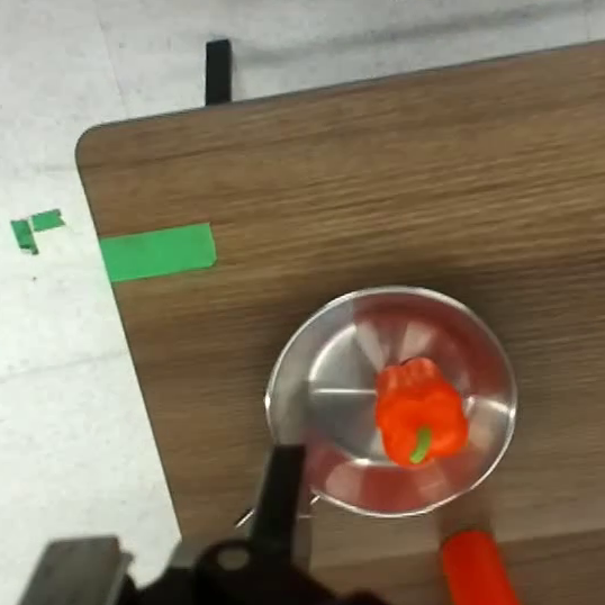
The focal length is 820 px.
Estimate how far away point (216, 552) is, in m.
0.115
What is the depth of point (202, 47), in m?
1.032
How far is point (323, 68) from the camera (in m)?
1.045
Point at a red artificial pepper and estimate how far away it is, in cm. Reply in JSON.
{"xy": [421, 418], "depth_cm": 42.0}
